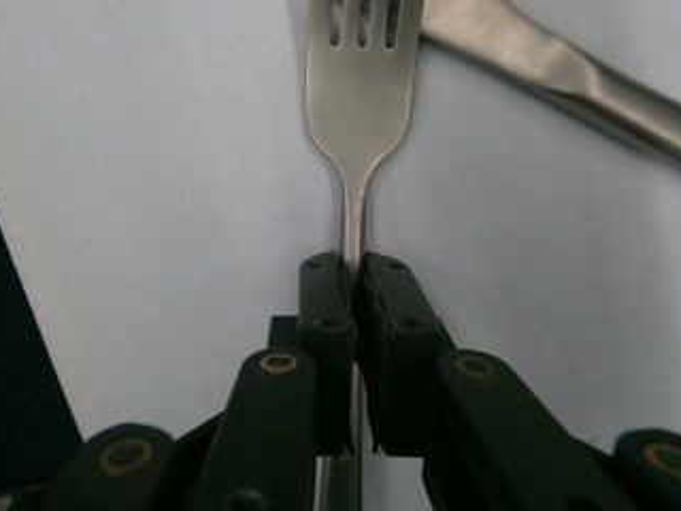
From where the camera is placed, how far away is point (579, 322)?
0.116 metres

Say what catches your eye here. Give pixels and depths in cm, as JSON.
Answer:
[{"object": "fork", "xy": [360, 96], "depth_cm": 8.7}]

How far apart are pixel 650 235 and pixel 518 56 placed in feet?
0.171

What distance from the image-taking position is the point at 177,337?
4.24 inches

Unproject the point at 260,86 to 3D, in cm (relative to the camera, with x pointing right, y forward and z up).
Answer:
(-1.8, 10.2, 3.8)

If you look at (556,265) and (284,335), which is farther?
(556,265)

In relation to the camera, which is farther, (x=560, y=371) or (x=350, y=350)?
(x=560, y=371)

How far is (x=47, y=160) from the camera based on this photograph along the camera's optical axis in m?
0.100

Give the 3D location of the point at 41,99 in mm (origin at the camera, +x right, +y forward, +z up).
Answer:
(-67, 98, 35)

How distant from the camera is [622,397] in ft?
0.392

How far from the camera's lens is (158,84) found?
0.329 ft

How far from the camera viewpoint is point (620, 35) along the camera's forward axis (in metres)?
0.108

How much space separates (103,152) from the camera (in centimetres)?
10.1

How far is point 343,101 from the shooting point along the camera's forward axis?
0.293ft

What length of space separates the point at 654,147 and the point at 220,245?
0.101 meters

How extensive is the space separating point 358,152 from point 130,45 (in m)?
0.056

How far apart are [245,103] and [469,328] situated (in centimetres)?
7.4
